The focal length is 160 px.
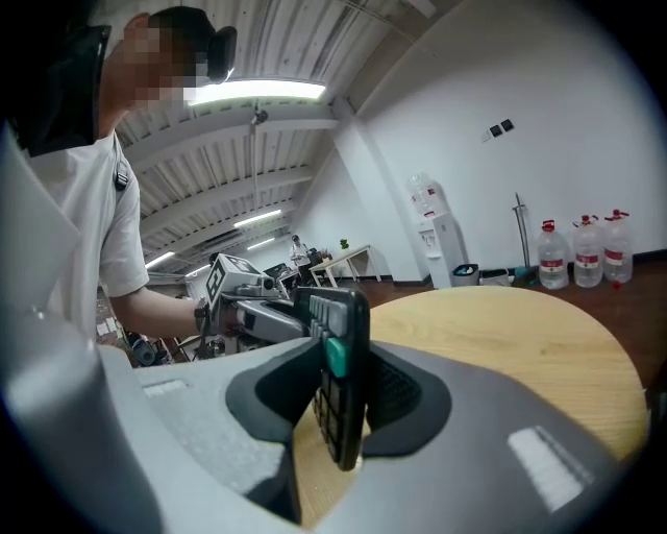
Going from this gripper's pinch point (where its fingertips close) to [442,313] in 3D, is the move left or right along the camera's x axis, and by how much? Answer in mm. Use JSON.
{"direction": "right", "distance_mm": 239}

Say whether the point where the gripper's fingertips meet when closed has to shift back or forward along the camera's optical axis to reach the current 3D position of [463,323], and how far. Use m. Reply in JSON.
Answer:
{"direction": "forward", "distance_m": 0.131}

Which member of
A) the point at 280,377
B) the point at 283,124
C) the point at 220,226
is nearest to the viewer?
the point at 280,377

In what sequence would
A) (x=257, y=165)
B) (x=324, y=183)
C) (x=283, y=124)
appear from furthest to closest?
(x=324, y=183) → (x=257, y=165) → (x=283, y=124)

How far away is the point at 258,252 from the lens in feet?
14.624

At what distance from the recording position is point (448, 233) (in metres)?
1.346

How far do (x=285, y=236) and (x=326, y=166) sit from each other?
2690mm

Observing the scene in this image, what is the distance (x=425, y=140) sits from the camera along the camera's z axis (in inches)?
48.91

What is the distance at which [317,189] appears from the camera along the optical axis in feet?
10.796

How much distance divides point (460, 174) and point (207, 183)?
3.601m

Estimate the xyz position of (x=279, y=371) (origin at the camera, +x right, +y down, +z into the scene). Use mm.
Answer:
(-28, 55, 66)

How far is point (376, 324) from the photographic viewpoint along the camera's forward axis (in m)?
0.369

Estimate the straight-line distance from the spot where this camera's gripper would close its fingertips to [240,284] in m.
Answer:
0.159

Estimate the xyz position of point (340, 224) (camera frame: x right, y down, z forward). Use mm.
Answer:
(75, -749, 3150)

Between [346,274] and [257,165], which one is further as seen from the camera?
[346,274]

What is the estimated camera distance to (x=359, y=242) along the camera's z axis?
2.906 metres

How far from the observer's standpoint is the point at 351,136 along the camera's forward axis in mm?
1751

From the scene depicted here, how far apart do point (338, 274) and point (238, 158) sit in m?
3.430

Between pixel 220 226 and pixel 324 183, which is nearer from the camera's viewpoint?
pixel 324 183

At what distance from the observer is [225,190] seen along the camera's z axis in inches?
96.14

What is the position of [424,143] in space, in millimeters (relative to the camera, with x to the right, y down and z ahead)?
(908, -1218, 1268)

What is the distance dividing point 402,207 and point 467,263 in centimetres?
99.5

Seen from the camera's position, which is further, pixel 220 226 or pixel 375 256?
pixel 220 226

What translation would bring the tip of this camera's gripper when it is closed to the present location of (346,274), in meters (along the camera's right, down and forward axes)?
(0.254, 0.279, 3.761)

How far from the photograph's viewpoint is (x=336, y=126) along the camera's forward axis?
6.091ft

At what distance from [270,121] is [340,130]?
0.978 metres

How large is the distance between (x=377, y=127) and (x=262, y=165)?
2.086 meters
